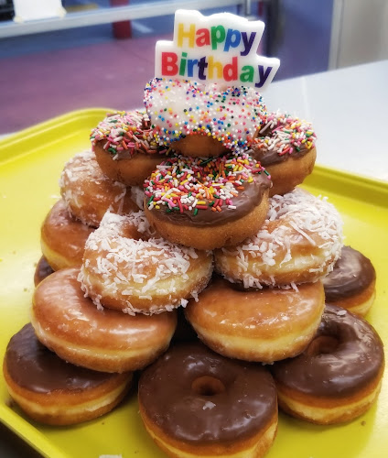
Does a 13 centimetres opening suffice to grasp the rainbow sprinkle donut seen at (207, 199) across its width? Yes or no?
Yes.
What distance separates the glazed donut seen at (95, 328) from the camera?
52.7 centimetres.
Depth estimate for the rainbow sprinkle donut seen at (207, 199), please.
52.1 centimetres.
